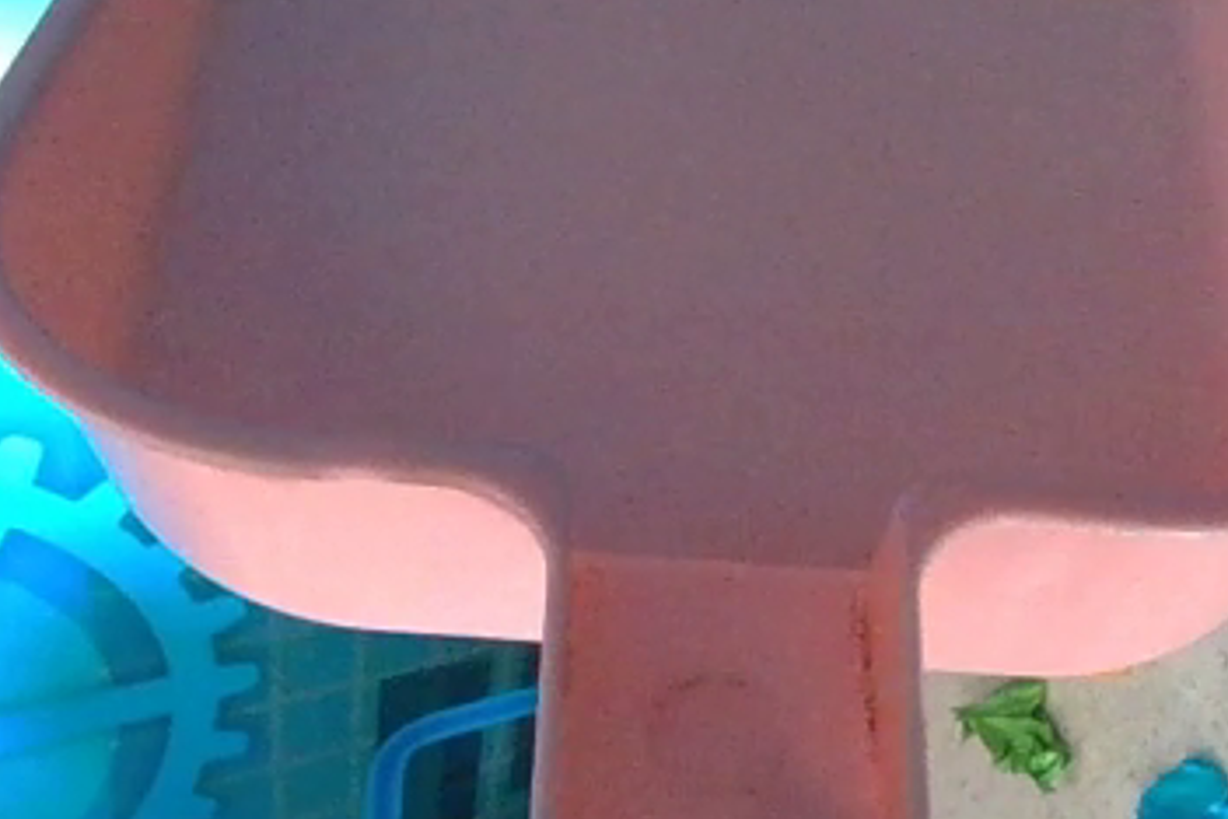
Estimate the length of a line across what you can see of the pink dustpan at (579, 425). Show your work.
Actual size ≈ 10.5 cm
Edge pixels: (1, 93), (1008, 671)
Apparent size = √((1008 − 1)² + (671 − 93)²) = 1161 px
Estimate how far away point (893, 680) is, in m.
0.092
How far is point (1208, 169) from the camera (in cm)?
17.4
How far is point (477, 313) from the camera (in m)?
0.152
